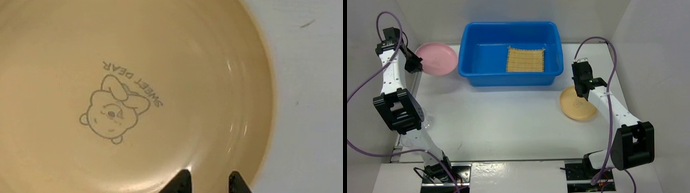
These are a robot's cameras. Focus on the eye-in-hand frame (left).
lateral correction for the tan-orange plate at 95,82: left
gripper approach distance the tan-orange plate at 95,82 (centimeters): 9.4
